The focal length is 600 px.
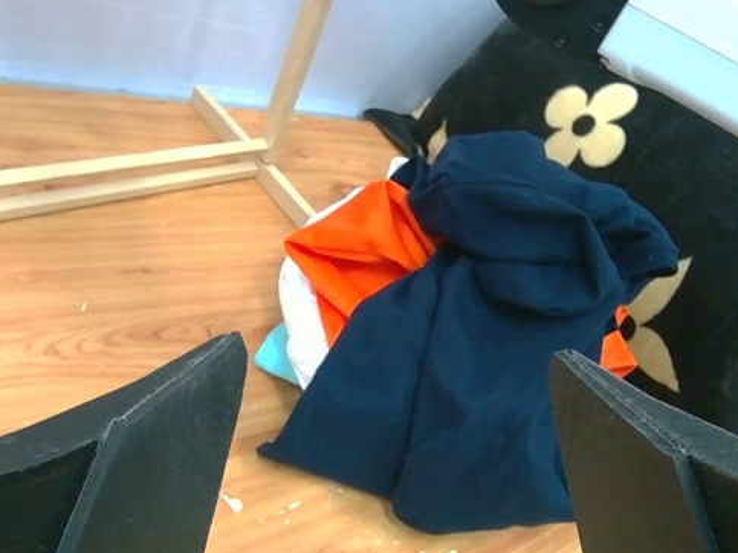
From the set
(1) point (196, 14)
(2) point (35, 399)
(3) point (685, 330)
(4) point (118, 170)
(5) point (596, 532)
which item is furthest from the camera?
(1) point (196, 14)

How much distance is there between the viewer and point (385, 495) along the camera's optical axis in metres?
0.434

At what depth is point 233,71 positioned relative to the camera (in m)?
0.752

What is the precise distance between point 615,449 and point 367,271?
33.4 centimetres

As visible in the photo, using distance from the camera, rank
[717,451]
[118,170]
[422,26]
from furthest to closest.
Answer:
[422,26], [118,170], [717,451]

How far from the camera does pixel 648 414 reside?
3.79 inches

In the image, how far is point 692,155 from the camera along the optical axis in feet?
1.855

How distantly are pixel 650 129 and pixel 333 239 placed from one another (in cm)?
37.3

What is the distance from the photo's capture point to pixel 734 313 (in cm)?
53.0

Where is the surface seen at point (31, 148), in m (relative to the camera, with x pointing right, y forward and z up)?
(-0.309, 0.559, 0.117)

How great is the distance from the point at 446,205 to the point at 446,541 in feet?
0.827

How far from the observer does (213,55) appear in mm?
724

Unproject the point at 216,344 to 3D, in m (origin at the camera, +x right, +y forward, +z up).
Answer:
(-0.035, 0.137, -0.016)

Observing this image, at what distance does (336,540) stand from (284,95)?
412 mm

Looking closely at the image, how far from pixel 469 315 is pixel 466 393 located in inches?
2.32

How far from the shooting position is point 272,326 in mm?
525

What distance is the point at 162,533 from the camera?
102 millimetres

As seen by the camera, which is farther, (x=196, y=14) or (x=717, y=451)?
(x=196, y=14)

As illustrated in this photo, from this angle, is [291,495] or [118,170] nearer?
[291,495]

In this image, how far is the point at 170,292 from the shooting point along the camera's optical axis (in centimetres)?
50.6

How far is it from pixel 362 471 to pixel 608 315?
20.2cm

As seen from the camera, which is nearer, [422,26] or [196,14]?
[196,14]

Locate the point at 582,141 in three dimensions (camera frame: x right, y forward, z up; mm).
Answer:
(229, 628, 145)
